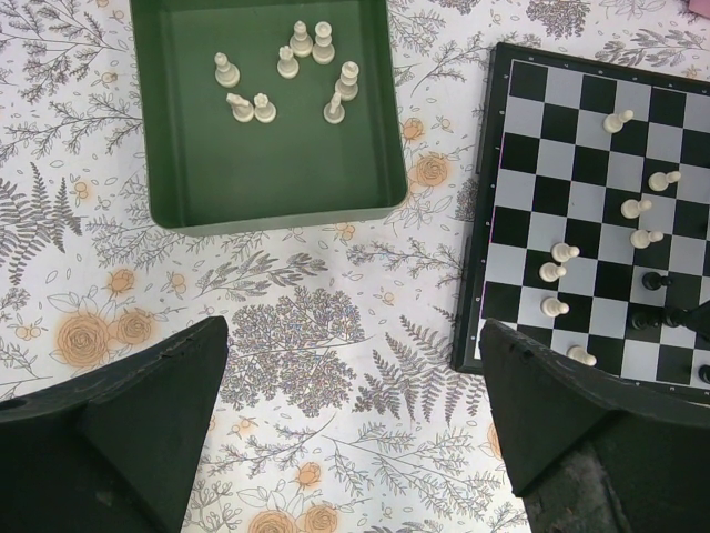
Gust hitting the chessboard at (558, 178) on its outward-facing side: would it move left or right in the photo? left
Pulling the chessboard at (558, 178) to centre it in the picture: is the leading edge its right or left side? left
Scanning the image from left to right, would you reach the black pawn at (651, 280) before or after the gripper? after
